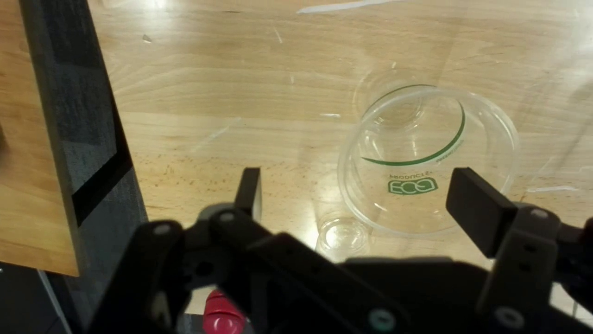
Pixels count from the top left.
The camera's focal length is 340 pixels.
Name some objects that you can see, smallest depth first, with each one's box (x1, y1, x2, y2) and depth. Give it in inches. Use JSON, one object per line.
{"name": "clear plastic cup", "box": [338, 81, 518, 236], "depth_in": 12.3}
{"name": "clear plastic cup", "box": [315, 201, 372, 263], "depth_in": 14.3}

